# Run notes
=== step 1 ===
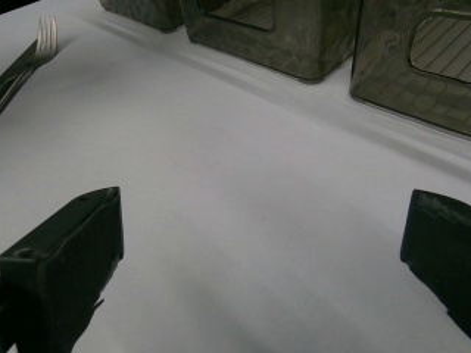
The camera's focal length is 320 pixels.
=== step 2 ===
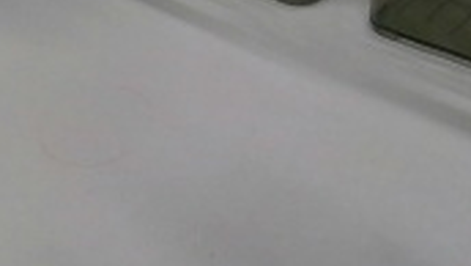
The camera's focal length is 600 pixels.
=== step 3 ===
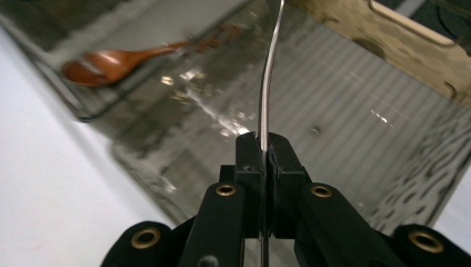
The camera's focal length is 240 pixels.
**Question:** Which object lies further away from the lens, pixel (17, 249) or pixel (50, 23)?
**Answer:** Pixel (50, 23).

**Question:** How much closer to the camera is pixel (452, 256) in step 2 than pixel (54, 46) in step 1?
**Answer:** 18.2 centimeters.

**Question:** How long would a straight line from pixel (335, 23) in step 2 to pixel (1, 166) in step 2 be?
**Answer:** 13.0 centimeters.

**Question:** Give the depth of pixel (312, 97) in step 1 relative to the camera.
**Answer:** 21.9 centimeters.

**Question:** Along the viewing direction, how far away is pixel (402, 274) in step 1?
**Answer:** 13.1 centimeters.

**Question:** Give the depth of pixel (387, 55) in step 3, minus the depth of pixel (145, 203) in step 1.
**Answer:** 6.5 centimeters.

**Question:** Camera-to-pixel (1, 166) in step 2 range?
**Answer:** 18.6 centimeters.

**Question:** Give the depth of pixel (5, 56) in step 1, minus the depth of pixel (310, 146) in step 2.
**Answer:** 16.3 centimeters.

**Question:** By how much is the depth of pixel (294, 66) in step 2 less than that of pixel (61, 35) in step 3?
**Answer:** 6.9 centimeters.

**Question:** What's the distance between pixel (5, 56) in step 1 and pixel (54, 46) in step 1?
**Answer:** 6.5 centimeters.

